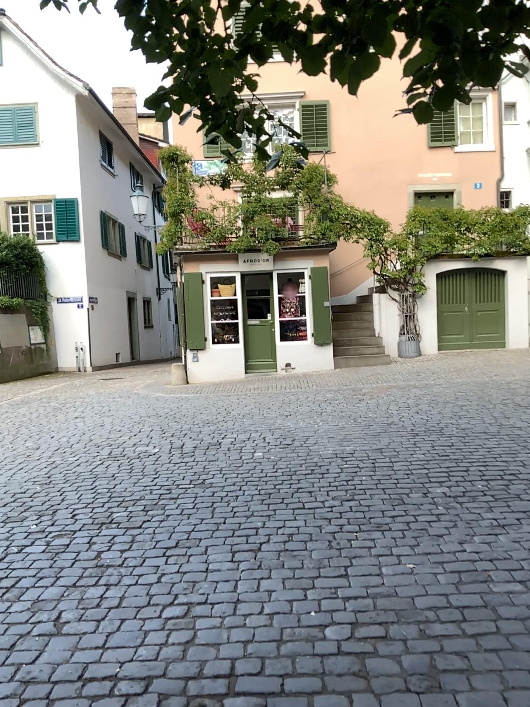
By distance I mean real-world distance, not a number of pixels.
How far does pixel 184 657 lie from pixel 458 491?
2.64m

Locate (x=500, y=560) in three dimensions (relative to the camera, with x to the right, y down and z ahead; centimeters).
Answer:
(134, 120, 335)

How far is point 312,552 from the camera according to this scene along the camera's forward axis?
3.63 meters

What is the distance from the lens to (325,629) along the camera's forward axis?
277 centimetres

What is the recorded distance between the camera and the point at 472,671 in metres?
2.41

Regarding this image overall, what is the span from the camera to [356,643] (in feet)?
8.69

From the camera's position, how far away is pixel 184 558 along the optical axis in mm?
3658

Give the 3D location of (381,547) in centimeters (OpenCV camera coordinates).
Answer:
(71, 121, 365)

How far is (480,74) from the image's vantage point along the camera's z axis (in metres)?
2.38

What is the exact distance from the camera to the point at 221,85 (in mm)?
2232

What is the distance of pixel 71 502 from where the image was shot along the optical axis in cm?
488

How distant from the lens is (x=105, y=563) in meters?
3.64

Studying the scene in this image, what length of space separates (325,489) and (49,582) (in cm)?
225

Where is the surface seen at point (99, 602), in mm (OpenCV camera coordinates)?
(-896, 1346, 3150)

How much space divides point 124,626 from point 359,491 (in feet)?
7.60
